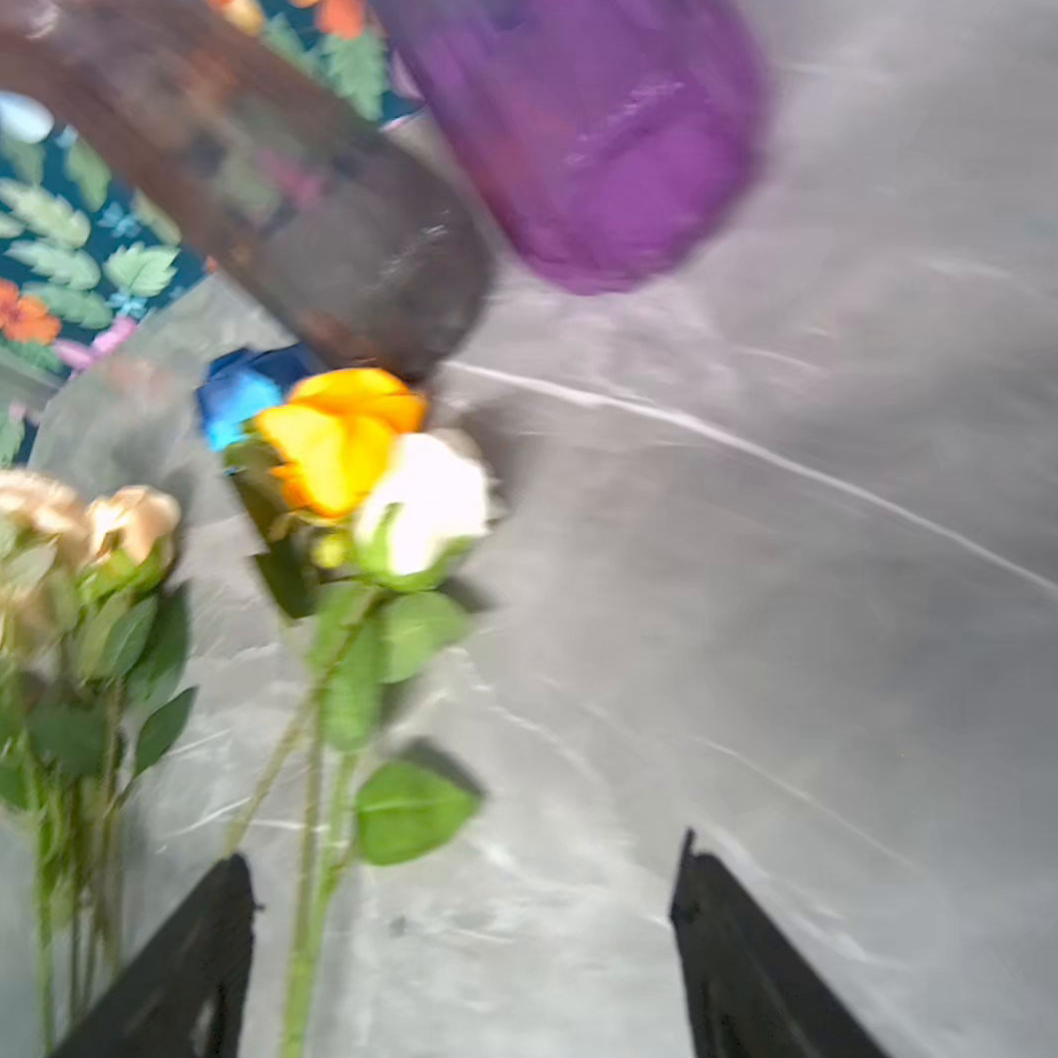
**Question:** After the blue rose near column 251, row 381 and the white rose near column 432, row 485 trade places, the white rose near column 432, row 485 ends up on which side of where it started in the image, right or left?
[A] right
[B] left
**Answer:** B

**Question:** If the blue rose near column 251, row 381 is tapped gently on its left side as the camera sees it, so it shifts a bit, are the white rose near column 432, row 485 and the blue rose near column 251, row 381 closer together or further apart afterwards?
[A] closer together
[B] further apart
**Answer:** A

